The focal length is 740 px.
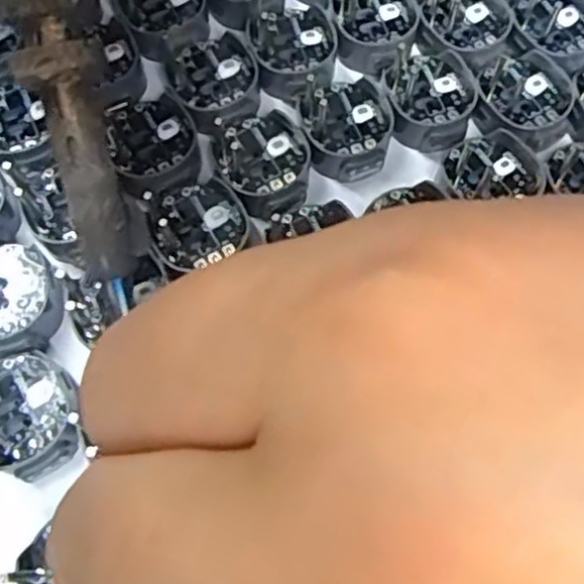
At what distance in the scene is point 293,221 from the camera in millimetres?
195

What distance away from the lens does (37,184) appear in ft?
0.652

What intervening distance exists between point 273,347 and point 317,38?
16.5 cm

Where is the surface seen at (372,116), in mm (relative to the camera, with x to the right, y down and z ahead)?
(23, -50, 205)

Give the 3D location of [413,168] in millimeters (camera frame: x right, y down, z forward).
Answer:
(35, -36, 209)

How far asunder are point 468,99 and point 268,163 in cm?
6.0

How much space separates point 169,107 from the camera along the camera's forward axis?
0.206 metres

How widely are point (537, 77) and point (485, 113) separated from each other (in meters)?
0.022

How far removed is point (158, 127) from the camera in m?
0.204

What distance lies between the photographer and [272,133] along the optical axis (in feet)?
0.668

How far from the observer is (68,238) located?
0.636 feet

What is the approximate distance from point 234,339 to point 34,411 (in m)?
0.121

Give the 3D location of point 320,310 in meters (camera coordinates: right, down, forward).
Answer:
(0.003, 0.001, 0.068)

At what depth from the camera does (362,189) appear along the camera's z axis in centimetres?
20.8

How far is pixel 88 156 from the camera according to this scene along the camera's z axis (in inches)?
6.46

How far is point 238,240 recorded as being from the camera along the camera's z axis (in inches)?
7.61

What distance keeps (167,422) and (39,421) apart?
0.109m
